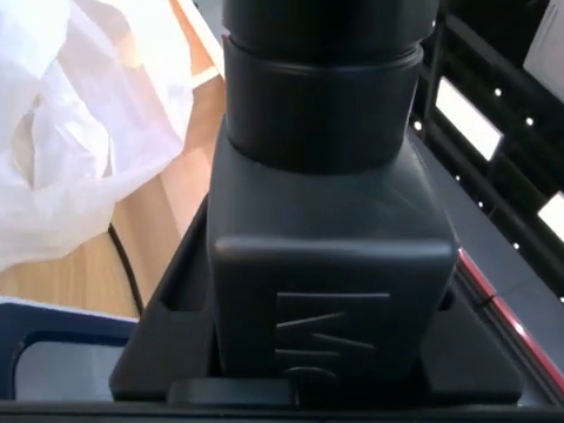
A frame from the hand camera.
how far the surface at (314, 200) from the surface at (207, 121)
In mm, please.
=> 533 mm
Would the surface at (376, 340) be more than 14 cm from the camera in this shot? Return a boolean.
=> False
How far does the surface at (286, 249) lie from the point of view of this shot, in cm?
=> 5.4 cm
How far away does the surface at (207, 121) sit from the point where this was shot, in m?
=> 0.565 m
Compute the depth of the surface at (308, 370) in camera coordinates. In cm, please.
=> 6.9 cm
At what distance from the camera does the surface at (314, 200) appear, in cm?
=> 6.1 cm
